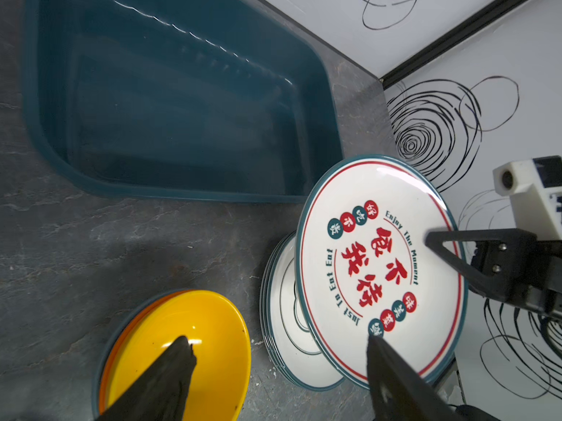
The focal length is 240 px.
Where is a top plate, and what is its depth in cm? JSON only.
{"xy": [375, 285], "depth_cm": 23.7}
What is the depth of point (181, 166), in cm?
28.2
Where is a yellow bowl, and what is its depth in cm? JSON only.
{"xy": [196, 314], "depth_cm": 20.9}
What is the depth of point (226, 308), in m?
0.215
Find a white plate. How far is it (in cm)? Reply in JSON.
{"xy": [308, 365], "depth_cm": 31.4}
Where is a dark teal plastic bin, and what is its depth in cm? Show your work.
Location: (179, 101)
Edges: (23, 93), (331, 93)
Apparent span = 331 - 23 = 308 px
Physical span ≈ 36.6 cm
Distance from the camera = focal length * physical span / apparent span = 240 * 36.6 / 308 = 28.5 cm
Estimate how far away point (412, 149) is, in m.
0.733
